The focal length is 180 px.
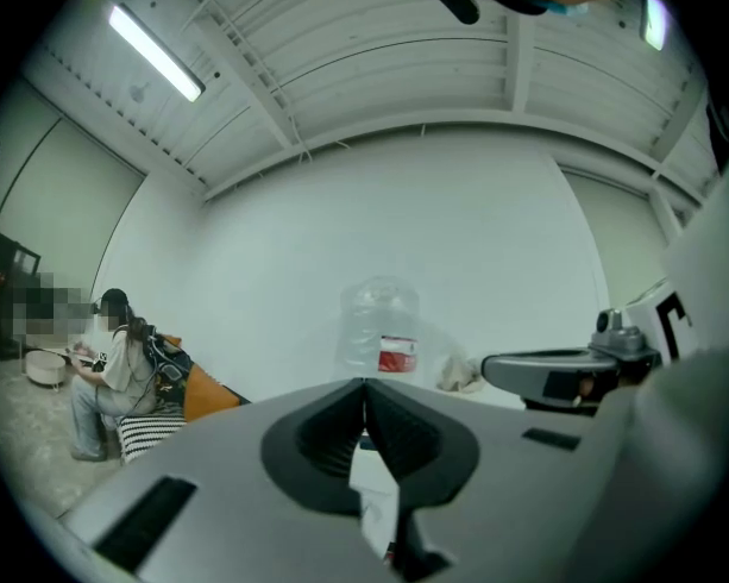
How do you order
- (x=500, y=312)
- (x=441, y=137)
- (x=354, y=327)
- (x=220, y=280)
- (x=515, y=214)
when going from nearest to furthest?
(x=354, y=327), (x=500, y=312), (x=515, y=214), (x=441, y=137), (x=220, y=280)

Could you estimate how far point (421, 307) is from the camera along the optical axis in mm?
761

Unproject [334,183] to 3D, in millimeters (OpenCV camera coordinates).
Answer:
(-229, -826, 1243)

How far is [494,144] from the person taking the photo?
0.912 m

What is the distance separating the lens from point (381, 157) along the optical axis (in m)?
1.186

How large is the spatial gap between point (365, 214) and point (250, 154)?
1885 mm

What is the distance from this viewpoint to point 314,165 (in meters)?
1.448

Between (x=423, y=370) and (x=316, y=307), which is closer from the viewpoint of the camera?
(x=423, y=370)

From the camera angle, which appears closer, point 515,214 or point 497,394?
point 497,394

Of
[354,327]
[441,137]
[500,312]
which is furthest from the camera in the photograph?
[441,137]

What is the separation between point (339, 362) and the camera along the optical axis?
517 mm

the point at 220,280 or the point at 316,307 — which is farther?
the point at 220,280

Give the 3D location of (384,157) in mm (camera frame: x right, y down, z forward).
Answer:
(152, -1022, 1174)

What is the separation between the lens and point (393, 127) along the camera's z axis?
1273 millimetres

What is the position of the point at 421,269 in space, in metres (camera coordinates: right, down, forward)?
(0.268, -0.104, 0.816)

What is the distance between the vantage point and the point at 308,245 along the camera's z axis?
111.1 cm

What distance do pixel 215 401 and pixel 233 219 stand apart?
179.6 centimetres

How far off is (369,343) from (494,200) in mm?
1005

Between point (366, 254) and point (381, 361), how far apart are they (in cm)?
61.9

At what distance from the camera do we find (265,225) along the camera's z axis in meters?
1.368

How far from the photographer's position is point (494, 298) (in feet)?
2.191

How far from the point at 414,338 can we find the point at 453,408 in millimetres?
502

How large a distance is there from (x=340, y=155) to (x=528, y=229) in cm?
154.1
